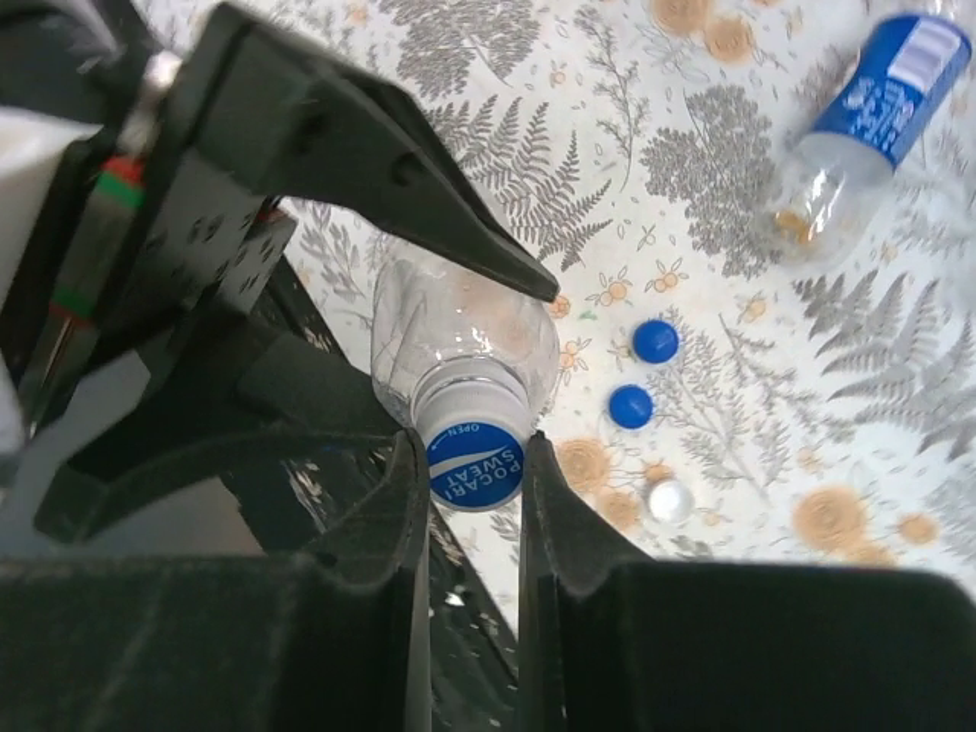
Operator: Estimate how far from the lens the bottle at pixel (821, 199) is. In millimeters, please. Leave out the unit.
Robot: 378
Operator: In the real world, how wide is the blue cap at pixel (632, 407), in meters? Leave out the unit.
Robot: 0.029
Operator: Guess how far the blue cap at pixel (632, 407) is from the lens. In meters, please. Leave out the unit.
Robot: 0.414
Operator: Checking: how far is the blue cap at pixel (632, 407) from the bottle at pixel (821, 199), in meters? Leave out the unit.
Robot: 0.180
